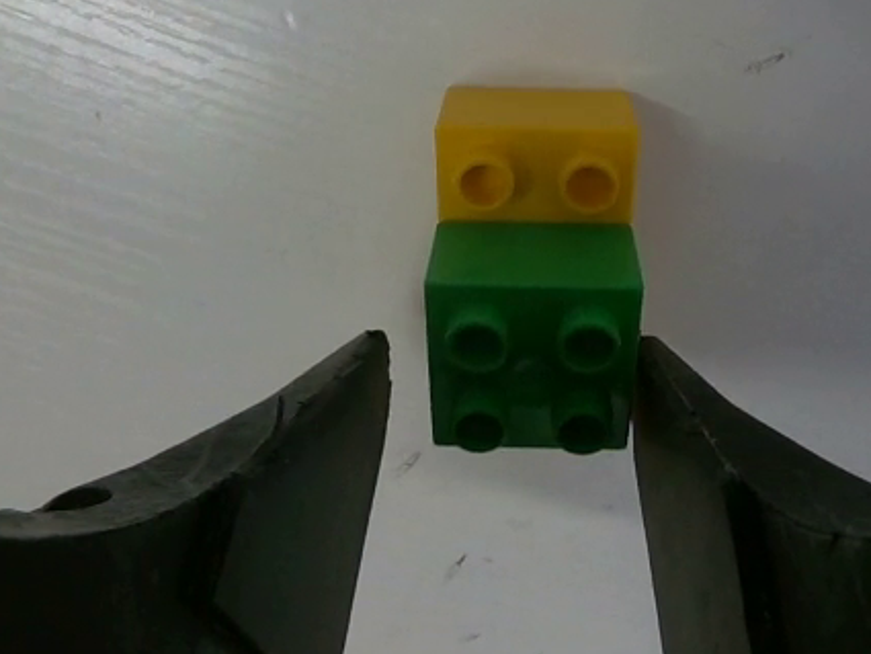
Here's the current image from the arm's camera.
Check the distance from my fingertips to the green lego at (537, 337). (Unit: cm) 3.0 centimetres.
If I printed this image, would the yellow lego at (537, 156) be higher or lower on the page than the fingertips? Higher.
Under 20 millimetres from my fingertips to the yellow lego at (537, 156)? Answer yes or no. No.
